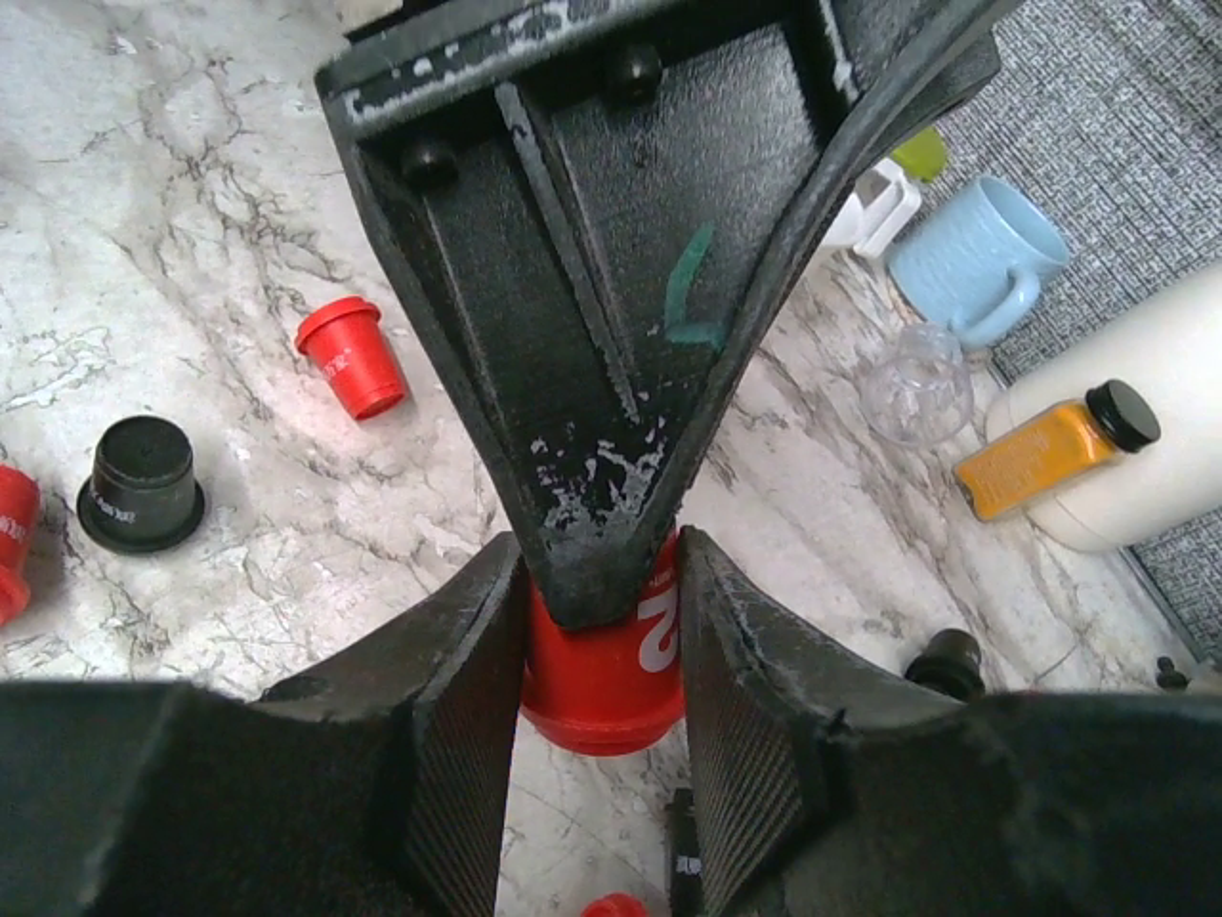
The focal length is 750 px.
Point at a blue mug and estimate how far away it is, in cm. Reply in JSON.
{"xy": [974, 268], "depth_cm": 52.6}
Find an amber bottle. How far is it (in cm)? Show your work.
Pixel: (1075, 438)
Endpoints: (1040, 414), (1070, 478)
Size in the image = sqrt((1070 - 1040)^2 + (478 - 414)^2) = 71 px
True size: about 4.1 cm
Depth = focal length * true size / size in the image = 750 * 4.1 / 71 = 43.3 cm
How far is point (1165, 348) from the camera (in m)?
0.434
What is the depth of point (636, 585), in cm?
11.8
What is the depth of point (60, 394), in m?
0.261
